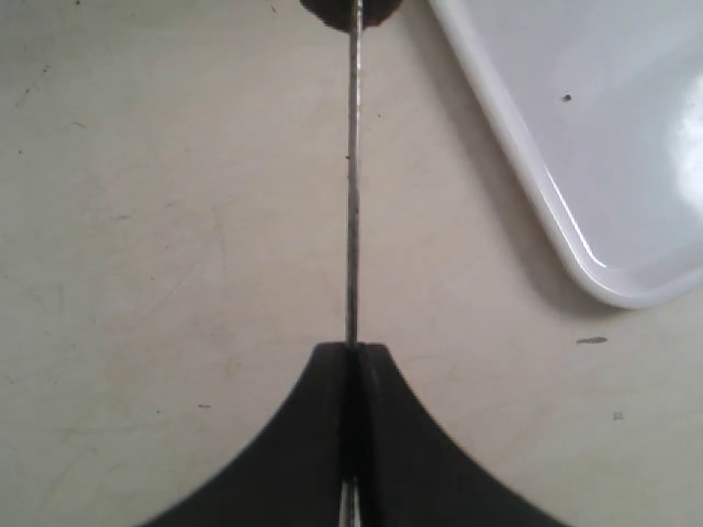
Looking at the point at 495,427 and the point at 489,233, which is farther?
the point at 489,233

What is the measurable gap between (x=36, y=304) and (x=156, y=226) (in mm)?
53

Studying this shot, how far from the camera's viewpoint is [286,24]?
0.26 m

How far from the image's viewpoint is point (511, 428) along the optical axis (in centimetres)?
22.1

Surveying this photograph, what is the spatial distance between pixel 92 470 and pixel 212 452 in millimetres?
43

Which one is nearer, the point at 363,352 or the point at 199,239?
the point at 363,352

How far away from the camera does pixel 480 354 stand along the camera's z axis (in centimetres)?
22.8

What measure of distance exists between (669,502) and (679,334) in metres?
0.07

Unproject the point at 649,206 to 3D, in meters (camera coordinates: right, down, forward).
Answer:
(0.140, -0.015, 0.254)

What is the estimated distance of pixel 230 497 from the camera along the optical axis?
0.206ft

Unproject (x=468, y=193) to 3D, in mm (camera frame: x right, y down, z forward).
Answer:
(54, -21, 246)

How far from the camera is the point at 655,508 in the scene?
220 mm

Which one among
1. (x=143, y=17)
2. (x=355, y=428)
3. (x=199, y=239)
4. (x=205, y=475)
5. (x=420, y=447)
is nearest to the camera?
(x=420, y=447)

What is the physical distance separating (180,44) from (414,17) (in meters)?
0.11

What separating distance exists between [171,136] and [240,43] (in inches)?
2.18

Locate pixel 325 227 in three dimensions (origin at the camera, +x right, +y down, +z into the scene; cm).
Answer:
(-1.0, -0.5, 23.4)

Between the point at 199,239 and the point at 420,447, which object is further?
the point at 199,239

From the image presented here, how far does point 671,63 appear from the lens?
276mm

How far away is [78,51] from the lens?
0.24m

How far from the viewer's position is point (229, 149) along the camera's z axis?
238 millimetres

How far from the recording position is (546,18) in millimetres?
274

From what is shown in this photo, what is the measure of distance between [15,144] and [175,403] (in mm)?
127

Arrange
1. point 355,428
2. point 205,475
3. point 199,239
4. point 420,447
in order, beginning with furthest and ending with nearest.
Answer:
point 199,239 → point 205,475 → point 355,428 → point 420,447
